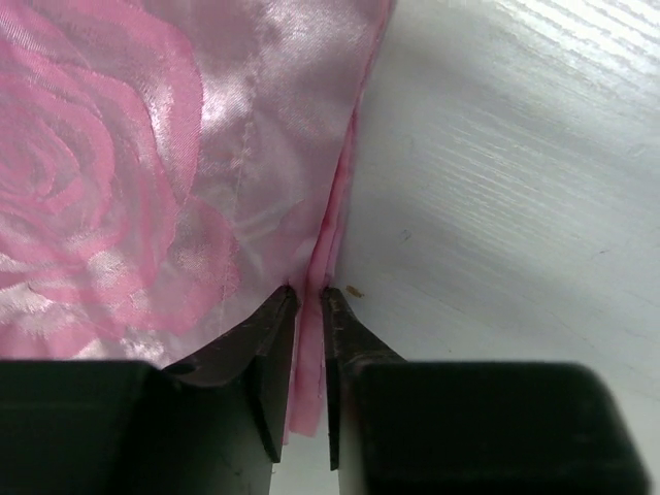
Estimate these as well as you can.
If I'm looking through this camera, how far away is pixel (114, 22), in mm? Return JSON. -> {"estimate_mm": 118}
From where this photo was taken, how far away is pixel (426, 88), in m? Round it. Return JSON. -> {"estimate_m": 0.11}
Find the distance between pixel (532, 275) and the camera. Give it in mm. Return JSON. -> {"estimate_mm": 127}
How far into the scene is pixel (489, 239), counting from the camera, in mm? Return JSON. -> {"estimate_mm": 125}
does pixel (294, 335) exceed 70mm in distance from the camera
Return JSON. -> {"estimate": true}
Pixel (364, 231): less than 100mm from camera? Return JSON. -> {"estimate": false}
